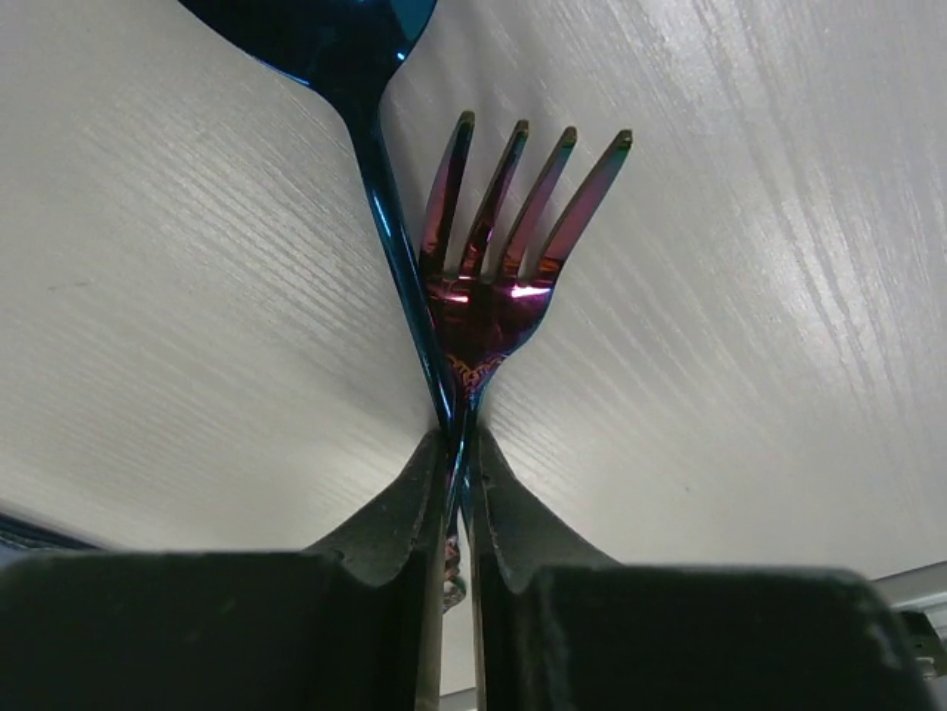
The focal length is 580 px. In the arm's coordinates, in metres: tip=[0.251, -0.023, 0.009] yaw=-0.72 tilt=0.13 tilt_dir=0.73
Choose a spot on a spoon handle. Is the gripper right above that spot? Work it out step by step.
Spoon handle: pixel (366, 134)
Going straight down, the gripper lands at: (458, 439)
Gap right in the picture ≈ -0.015 m
Gap up in the picture ≈ 0.080 m
Picture right, in the arm's axes = (cos(yaw), sin(yaw)) = (cos(-0.72), sin(-0.72)) = (0.752, -0.659)
Picture up, in the arm's axes = (-sin(yaw), cos(yaw)) = (0.659, 0.752)
Move = gap right × picture right + gap up × picture up = -0.015 × (0.752, -0.659) + 0.080 × (0.659, 0.752) = (0.041, 0.070) m
Goal = tip + move = (0.251, -0.023) + (0.041, 0.070) = (0.292, 0.047) m
Distance to move = √(0.041² + 0.070²) = 0.081 m
Lined up (within 0.02 m)? 0.081 ≥ 0.02, so no
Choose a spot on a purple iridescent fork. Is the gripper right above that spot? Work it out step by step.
Purple iridescent fork: pixel (489, 310)
Going straight down, the gripper lands at: (458, 439)
Gap right in the picture ≈ 0.006 m
Gap up in the picture ≈ 0.046 m
Picture right, in the arm's axes = (cos(yaw), sin(yaw)) = (cos(-0.72), sin(-0.72)) = (0.752, -0.659)
Picture up, in the arm's axes = (-sin(yaw), cos(yaw)) = (0.659, 0.752)
Move = gap right × picture right + gap up × picture up = 0.006 × (0.752, -0.659) + 0.046 × (0.659, 0.752) = (0.035, 0.031) m
Goal = tip + move = (0.251, -0.023) + (0.035, 0.031) = (0.286, 0.008) m
Distance to move = √(0.035² + 0.031²) = 0.047 m
Lined up (within 0.02 m)? 0.047 ≥ 0.02, so no
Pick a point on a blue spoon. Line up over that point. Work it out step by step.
Blue spoon: pixel (341, 48)
Going straight down, the gripper lands at: (458, 439)
Gap right in the picture ≈ -0.016 m
Gap up in the picture ≈ 0.092 m
Picture right, in the arm's axes = (cos(yaw), sin(yaw)) = (cos(-0.72), sin(-0.72)) = (0.752, -0.659)
Picture up, in the arm's axes = (-sin(yaw), cos(yaw)) = (0.659, 0.752)
Move = gap right × picture right + gap up × picture up = -0.016 × (0.752, -0.659) + 0.092 × (0.659, 0.752) = (0.049, 0.080) m
Goal = tip + move = (0.251, -0.023) + (0.049, 0.080) = (0.300, 0.057) m
Distance to move = √(0.049² + 0.080²) = 0.094 m
Already lined up (within 0.02 m)? 0.094 ≥ 0.02, so no
